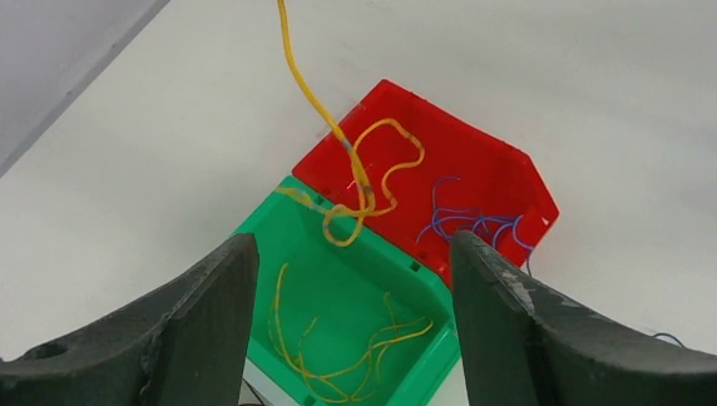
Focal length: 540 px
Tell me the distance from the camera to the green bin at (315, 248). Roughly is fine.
The green bin at (315, 248) sits about 473 mm away.
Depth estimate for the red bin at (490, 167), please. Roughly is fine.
Close to 436 mm.
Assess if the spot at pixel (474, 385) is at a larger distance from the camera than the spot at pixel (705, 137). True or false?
false
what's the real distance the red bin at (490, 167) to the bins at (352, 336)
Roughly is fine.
roughly 174 mm
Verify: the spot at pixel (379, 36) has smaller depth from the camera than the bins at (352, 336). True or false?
false
